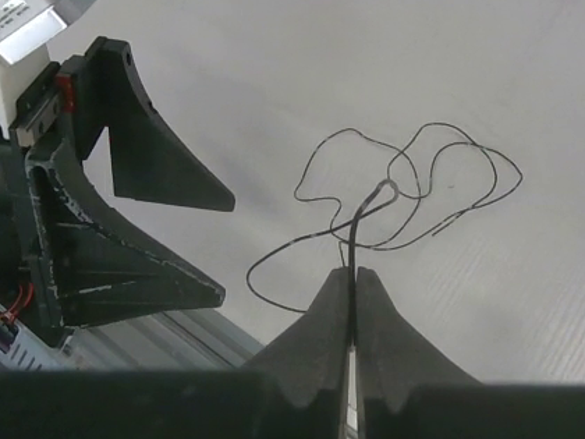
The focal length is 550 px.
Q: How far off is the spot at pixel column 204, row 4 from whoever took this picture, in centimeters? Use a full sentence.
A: From where the picture was taken, the spot at pixel column 204, row 4 is about 54.8 centimeters away.
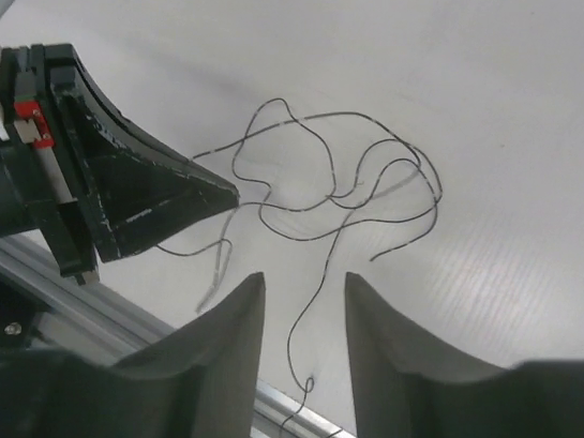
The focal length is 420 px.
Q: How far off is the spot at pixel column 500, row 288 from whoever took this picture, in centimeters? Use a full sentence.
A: From where the picture was taken, the spot at pixel column 500, row 288 is about 30.8 centimeters away.
